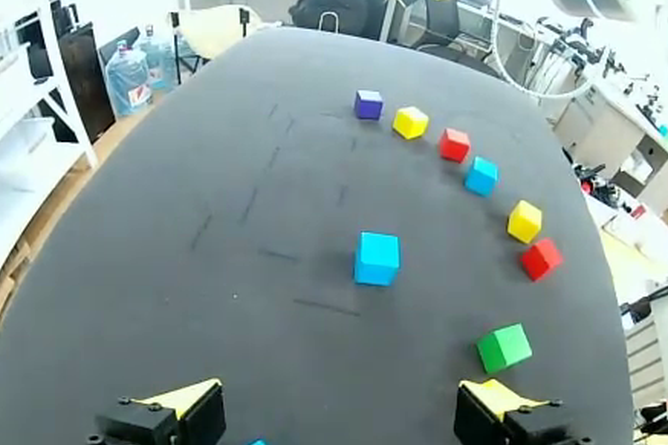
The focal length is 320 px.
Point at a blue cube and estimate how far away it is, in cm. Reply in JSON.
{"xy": [376, 260], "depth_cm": 24.5}
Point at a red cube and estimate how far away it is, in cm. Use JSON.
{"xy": [454, 142], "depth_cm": 35.9}
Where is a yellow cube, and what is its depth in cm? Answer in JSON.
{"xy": [526, 216], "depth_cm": 30.2}
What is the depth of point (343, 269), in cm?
27.3
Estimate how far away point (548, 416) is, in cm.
6.5
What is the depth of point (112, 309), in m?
0.220
